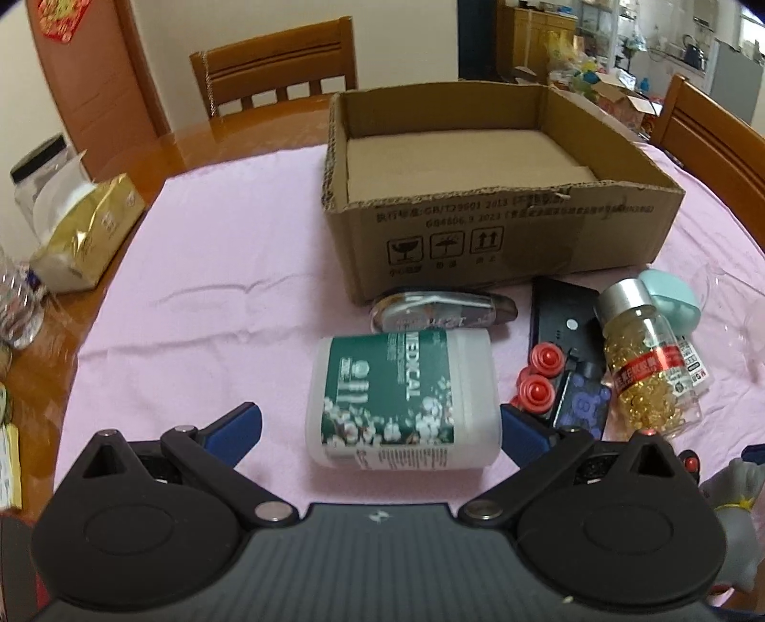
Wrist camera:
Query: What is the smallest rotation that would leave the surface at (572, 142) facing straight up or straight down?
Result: 88°
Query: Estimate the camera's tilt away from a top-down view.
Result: 39°
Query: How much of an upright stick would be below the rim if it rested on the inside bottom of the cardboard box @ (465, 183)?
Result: 0.062 metres
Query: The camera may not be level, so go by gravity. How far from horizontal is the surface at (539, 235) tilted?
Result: 90°
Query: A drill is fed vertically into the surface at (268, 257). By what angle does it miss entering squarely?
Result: 0°
